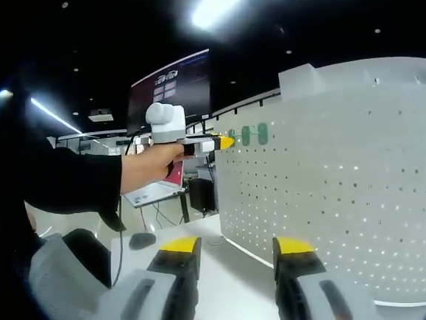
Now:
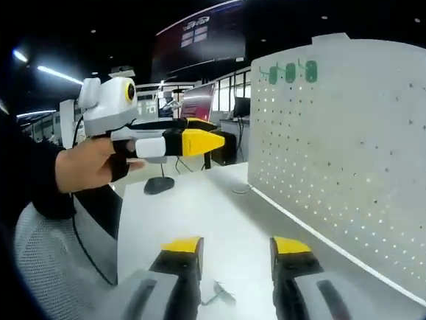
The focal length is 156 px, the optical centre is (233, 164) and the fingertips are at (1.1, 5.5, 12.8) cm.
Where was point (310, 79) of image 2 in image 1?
[262, 141]
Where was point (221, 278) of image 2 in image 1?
[204, 317]
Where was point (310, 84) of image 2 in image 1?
[262, 146]
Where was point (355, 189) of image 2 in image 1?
[326, 225]
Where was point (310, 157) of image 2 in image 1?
[279, 202]
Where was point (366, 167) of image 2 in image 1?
[333, 202]
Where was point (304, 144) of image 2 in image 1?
[272, 191]
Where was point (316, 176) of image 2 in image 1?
[287, 218]
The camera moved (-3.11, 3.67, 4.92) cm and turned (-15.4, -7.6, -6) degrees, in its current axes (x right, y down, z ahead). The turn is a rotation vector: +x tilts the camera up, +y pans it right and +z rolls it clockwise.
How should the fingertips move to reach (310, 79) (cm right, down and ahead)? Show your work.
Match in image 1: (262, 141)
Lens distortion: too large to triangulate
Depth by eye ≈ 22.6 cm
Right of the camera ≈ 13.8 cm
Down from the camera ≈ -15.4 cm
Offset = (right, down, depth) - fingertips = (13.8, -15.4, 22.6) - (1.1, 5.5, 12.8) = (12.7, -20.9, 9.8) cm
Between the fingers? no
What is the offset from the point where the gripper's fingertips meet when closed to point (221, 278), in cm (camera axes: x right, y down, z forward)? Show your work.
Match in image 1: (204, 317)
Lens distortion: too large to triangulate
Depth by eye ≈ 19.2 cm
Right of the camera ≈ -1.8 cm
Down from the camera ≈ 17.4 cm
Offset = (right, down, depth) - fingertips = (-1.8, 17.4, 19.2) - (1.1, 5.5, 12.8) = (-2.9, 11.9, 6.4) cm
Between the fingers? no
